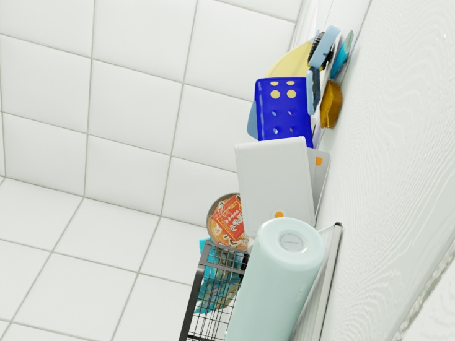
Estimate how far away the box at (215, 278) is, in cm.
127.2
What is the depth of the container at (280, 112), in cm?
88.7
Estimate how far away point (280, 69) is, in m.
1.091
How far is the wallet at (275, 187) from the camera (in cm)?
69.0
